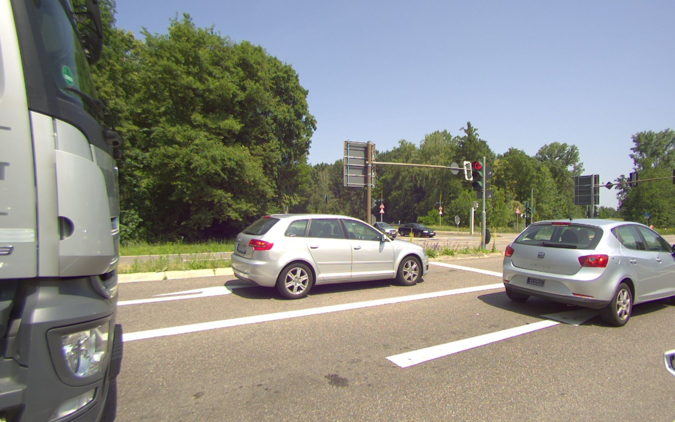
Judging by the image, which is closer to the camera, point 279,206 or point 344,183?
point 344,183

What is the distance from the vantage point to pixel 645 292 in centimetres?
529

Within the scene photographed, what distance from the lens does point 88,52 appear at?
66.1 inches

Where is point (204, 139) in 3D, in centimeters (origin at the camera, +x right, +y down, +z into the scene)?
(-768, -395, 2034)

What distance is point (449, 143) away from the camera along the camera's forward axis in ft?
247

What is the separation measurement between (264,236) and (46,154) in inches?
171

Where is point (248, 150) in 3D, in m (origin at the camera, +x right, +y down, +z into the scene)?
(-6.59, -4.30, 26.09)

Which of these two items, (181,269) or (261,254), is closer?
(261,254)

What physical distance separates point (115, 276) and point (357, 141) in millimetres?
18432

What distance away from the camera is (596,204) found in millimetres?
37933

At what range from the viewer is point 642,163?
7809 centimetres

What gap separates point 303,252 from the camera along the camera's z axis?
6.03 metres

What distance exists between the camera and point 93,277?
677 cm

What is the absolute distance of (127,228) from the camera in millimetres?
21709

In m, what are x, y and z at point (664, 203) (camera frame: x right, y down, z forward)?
(72.66, -1.63, 78.32)

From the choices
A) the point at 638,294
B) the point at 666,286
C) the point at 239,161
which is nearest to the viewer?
the point at 638,294

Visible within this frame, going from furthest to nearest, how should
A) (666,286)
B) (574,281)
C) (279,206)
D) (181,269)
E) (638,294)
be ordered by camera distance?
1. (279,206)
2. (181,269)
3. (666,286)
4. (638,294)
5. (574,281)

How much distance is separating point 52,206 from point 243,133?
25.0 metres

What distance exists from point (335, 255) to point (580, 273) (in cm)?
373

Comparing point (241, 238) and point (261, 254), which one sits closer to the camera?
point (261, 254)

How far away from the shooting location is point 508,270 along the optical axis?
562cm

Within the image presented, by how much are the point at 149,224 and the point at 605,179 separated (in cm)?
4302

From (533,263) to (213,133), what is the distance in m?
19.7
